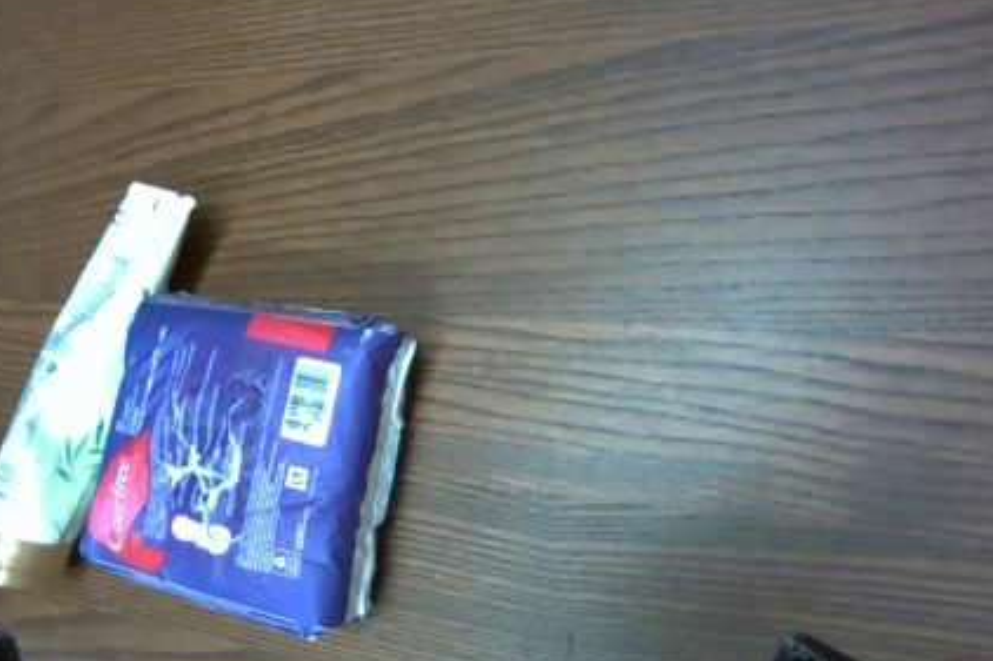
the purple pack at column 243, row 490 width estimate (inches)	5
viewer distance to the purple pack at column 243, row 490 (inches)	12
